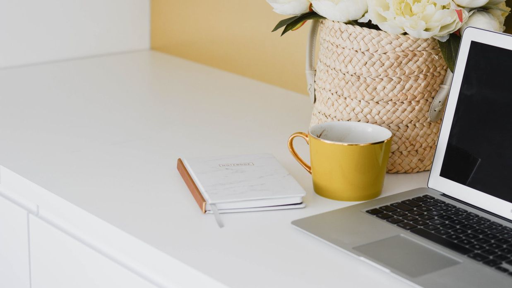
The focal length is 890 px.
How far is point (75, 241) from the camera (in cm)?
98.0
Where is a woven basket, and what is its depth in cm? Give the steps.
Position in the image: (381, 87)
Edges: (320, 21), (434, 149)
Apparent span = sqrt((434 - 320)**2 + (149 - 21)**2) = 171 px
Physical span ~ 20.1 cm
Depth = focal length * physical span / apparent span = 890 * 20.1 / 171 = 104.6 cm
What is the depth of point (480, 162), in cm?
95.7
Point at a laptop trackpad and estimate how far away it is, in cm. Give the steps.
Position in the image: (407, 256)
Edges: (354, 247), (460, 262)
Apparent span = sqrt((460 - 354)**2 + (262 - 247)**2) = 107 px
Physical span ~ 10.4 cm
Depth = focal length * physical span / apparent span = 890 * 10.4 / 107 = 86.5 cm
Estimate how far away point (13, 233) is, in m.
1.084
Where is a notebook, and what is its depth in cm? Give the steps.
Position in the image: (240, 183)
Edges: (181, 176), (304, 192)
Apparent span = sqrt((304 - 181)**2 + (192 - 176)**2) = 124 px
Physical span ~ 13.6 cm
Depth = focal length * physical span / apparent span = 890 * 13.6 / 124 = 97.6 cm
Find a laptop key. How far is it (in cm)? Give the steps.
Position in the image: (442, 240)
Edges: (412, 229), (471, 252)
Apparent span = sqrt((471 - 412)**2 + (252 - 229)**2) = 63 px
Physical span ~ 6.3 cm
Depth = focal length * physical span / apparent span = 890 * 6.3 / 63 = 89.0 cm
